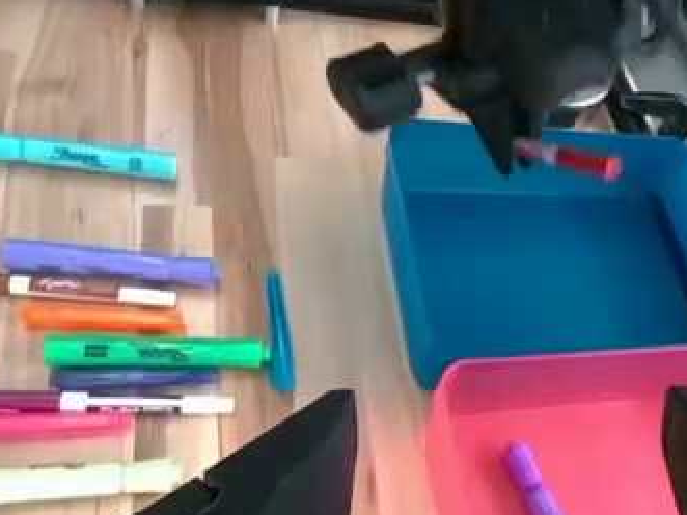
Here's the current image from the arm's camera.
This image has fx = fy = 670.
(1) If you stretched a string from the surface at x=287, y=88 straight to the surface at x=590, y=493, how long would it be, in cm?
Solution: I'd say 38.7 centimeters.
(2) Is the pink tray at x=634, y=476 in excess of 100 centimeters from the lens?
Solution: no
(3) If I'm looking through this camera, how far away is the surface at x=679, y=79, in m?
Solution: That's 2.190 meters.
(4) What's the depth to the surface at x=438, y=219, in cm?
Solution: Depth: 51.2 centimeters.
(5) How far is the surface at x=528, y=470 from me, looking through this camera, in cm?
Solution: It's 39.1 centimeters away.
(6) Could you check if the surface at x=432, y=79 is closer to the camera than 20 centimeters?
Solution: no
